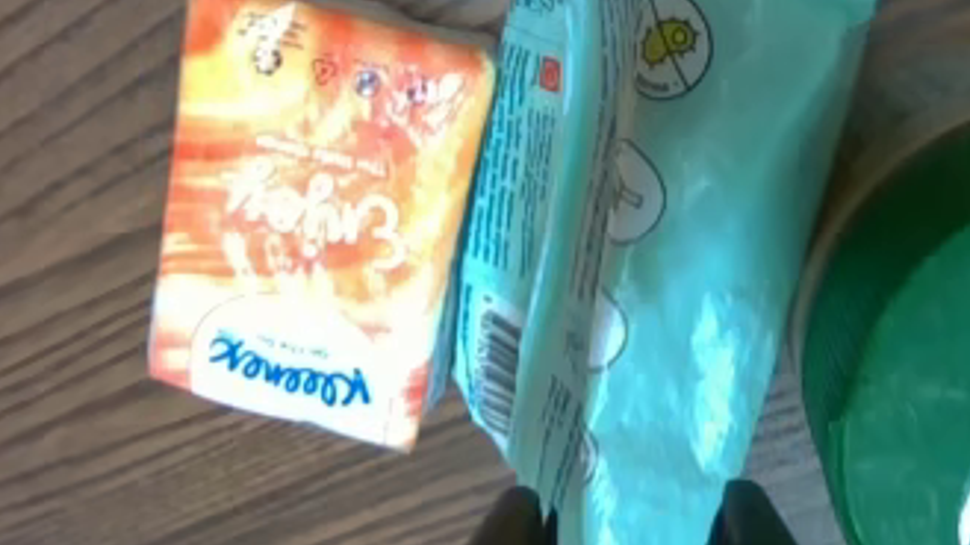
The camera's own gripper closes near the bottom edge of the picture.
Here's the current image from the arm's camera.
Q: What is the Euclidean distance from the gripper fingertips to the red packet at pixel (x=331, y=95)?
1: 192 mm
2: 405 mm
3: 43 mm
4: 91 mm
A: 4
